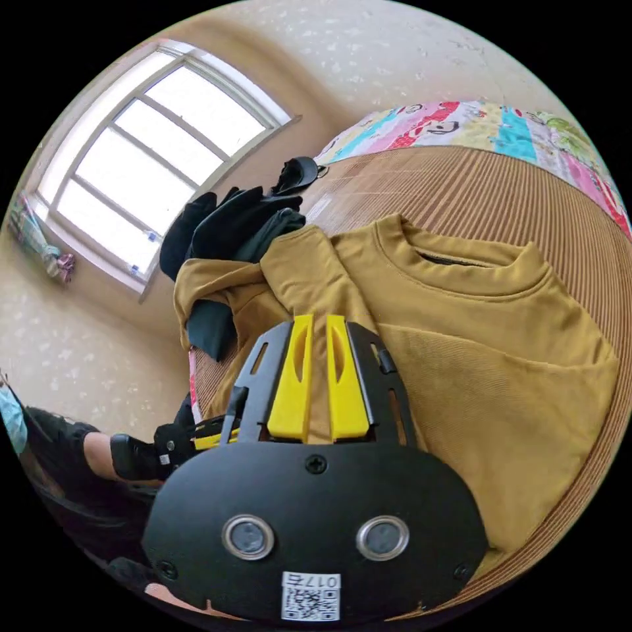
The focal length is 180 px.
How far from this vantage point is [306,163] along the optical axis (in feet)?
2.304

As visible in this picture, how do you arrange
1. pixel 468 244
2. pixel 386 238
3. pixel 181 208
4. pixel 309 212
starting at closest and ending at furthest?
1. pixel 468 244
2. pixel 386 238
3. pixel 309 212
4. pixel 181 208

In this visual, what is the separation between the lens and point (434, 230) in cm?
25.5

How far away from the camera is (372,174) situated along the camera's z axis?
0.461 meters

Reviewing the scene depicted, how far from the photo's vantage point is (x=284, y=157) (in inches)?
50.24

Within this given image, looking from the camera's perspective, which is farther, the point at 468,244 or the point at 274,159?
the point at 274,159

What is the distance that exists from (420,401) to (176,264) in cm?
66.9

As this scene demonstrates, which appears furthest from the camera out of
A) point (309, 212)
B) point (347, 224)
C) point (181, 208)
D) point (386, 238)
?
point (181, 208)

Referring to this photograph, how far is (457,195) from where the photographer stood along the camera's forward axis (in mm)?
246

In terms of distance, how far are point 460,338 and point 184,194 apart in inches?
83.00

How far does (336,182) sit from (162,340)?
207.7 cm

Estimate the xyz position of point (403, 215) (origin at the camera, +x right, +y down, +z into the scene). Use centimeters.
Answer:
(17.5, -21.5, 31.1)

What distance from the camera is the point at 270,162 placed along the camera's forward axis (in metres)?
1.263

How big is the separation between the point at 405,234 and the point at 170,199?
78.31 inches

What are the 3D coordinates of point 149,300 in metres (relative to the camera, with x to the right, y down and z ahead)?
(-1.564, -0.209, 1.315)

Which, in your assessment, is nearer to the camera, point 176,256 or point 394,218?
point 394,218

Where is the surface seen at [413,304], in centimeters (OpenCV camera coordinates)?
(12.9, -2.4, 22.7)

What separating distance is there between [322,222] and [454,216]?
13.78 inches

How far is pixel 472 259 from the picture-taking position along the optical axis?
7.78 inches

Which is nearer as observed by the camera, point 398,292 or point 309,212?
point 398,292

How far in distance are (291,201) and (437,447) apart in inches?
22.81

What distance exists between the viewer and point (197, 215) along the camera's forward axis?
43.4 centimetres

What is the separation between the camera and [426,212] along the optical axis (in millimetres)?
279
